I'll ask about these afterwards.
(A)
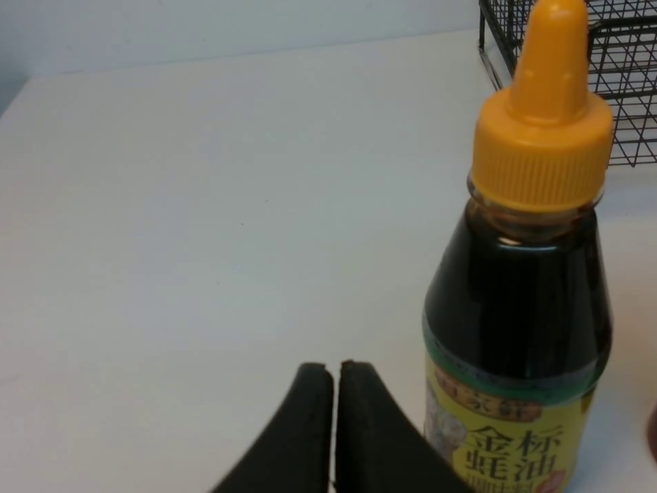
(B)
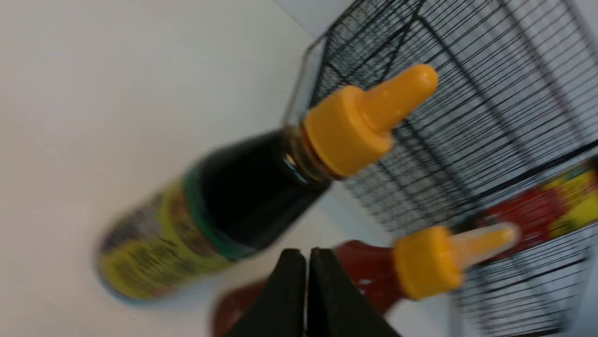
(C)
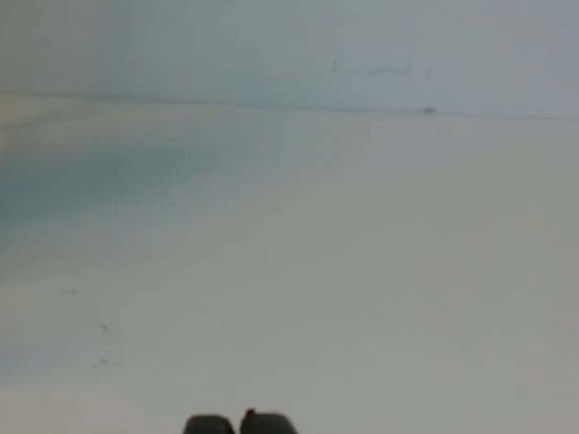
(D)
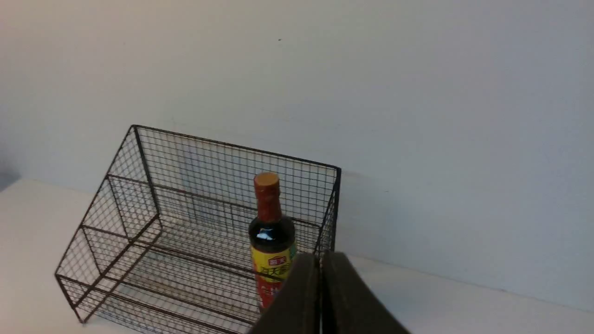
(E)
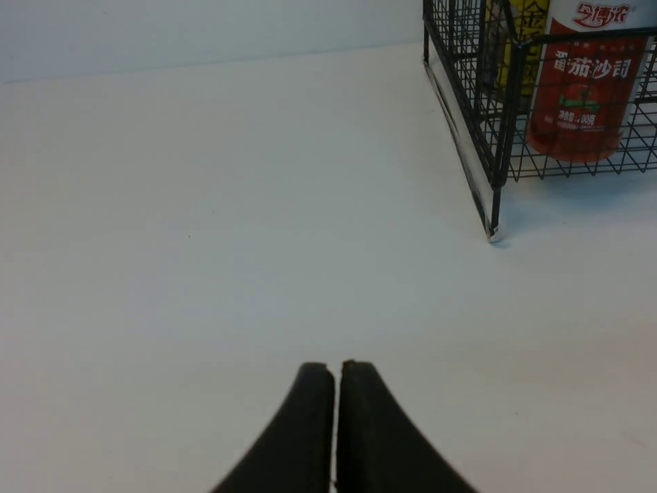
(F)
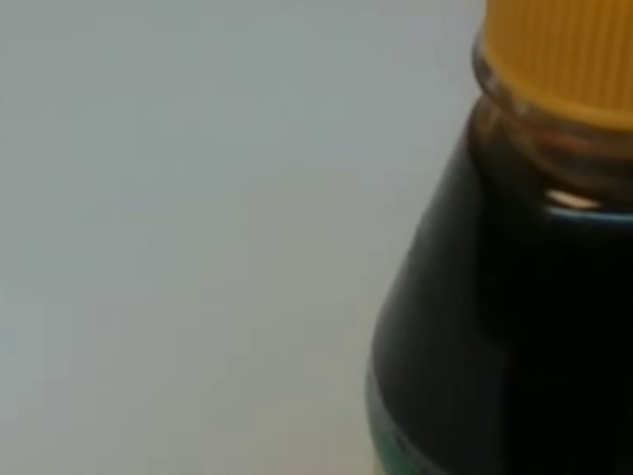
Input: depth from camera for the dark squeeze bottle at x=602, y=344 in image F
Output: About 16.1cm.
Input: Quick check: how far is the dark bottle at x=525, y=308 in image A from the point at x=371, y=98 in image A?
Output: About 34.1cm.
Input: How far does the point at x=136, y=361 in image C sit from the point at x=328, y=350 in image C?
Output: About 8.5cm.
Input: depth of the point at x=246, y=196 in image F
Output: About 35.1cm.
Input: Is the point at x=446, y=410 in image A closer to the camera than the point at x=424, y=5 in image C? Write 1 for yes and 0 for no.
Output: 1
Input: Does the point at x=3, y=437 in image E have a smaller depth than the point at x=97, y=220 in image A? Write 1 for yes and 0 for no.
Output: 1
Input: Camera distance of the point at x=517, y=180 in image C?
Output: About 53.1cm.
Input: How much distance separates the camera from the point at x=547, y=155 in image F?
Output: About 15.5cm.
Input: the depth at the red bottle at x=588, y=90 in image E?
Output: About 29.8cm.
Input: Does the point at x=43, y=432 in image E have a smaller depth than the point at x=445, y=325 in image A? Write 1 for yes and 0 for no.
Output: 0
